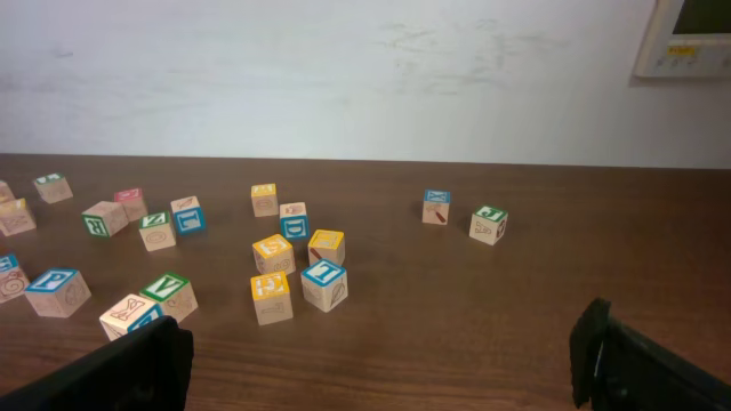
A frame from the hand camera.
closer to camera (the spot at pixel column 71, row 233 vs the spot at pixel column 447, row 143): the spot at pixel column 71, row 233
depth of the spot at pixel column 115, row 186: 55.6 cm
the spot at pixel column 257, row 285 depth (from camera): 31.7 cm
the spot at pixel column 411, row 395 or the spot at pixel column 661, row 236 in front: the spot at pixel column 411, row 395
